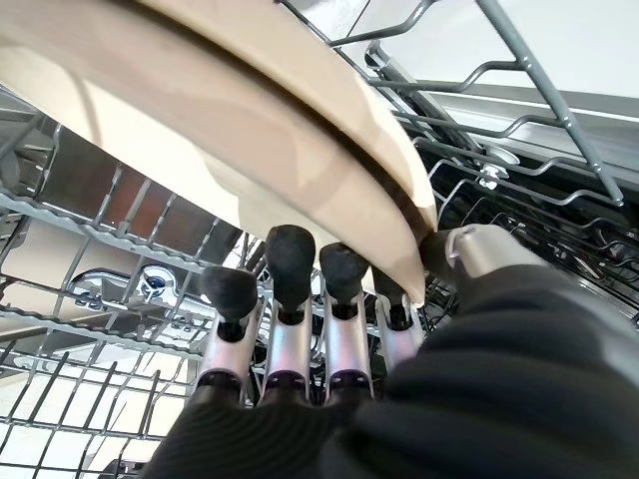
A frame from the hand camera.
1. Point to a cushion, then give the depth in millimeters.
I can't find the cushion in this picture.
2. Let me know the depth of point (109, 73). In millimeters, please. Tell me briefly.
The camera is 54 millimetres from point (109, 73).
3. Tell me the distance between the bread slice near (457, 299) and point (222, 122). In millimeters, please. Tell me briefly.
I don't see the bread slice anywhere in the frame.
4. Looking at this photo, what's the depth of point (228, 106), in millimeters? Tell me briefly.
Close to 61 millimetres.
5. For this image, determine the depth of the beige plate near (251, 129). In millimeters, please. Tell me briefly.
It's roughly 63 millimetres from the lens.
